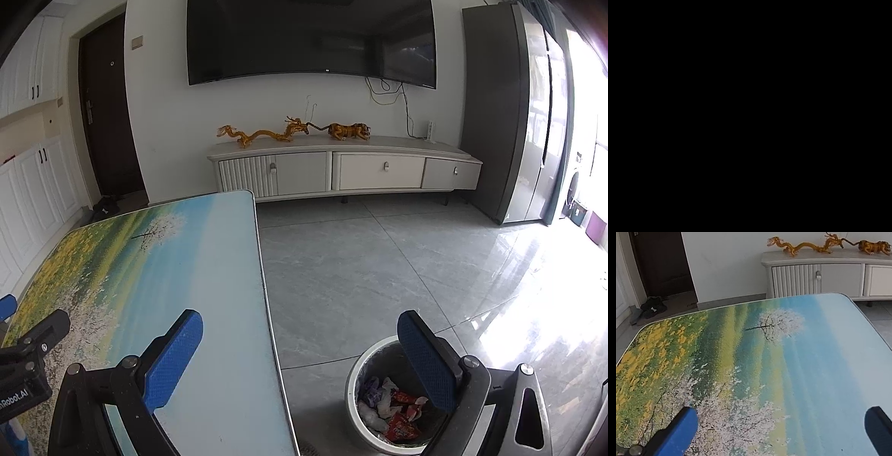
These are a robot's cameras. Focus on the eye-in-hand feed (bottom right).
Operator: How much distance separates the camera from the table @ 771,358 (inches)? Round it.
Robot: roughly 13 in
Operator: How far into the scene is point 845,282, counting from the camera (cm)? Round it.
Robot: roughly 110 cm
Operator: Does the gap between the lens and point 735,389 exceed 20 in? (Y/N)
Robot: N
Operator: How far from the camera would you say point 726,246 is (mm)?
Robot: roughly 1300 mm
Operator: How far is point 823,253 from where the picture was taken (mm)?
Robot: roughly 1108 mm
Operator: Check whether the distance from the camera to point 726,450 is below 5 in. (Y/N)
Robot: N
